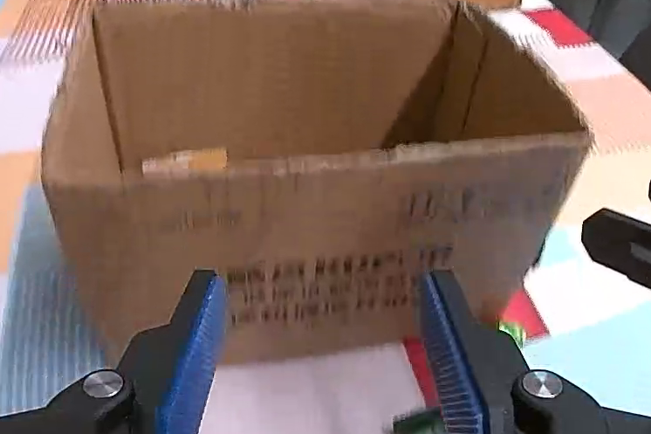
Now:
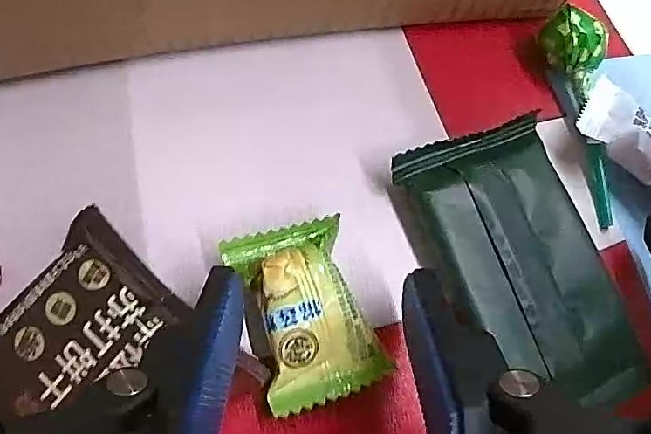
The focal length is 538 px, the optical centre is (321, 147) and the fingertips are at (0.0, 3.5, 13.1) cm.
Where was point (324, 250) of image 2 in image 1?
out of view
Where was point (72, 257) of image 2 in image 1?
out of view
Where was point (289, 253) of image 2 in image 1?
out of view
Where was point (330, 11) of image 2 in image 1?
[363, 337]
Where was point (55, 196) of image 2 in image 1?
out of view
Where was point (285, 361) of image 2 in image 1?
out of view
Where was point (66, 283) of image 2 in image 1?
out of view
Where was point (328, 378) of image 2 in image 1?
out of view
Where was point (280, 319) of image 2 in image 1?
out of view
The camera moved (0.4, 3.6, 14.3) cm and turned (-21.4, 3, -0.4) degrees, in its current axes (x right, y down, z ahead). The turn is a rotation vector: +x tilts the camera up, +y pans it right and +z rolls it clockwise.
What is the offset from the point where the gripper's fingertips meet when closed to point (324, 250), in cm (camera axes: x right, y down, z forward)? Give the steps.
In image 1: out of view, so can't triangulate
Estimated depth ≈ 12.7 cm
Right of the camera = (x − centre x) × depth / focal length = (324 − 321) × 12.7 / 538 = 0.1 cm
Down from the camera = (y − centre y) × depth / focal length = (250 − 147) × 12.7 / 538 = 2.4 cm
From the fingertips = (right, down, depth) − fingertips = (0.1, 2.4, 12.7) − (0.0, 3.5, 13.1) = (0.1, -1.1, -0.4) cm
Between the fingers? maybe
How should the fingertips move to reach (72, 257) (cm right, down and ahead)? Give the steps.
In image 1: out of view, so can't triangulate
Estimated depth ≈ 11.6 cm
Right of the camera ≈ -5.9 cm
Down from the camera ≈ 2.6 cm
From the fingertips = (right, down, depth) − fingertips = (-5.9, 2.6, 11.6) − (0.0, 3.5, 13.1) = (-5.9, -0.9, -1.5) cm
Between the fingers? no
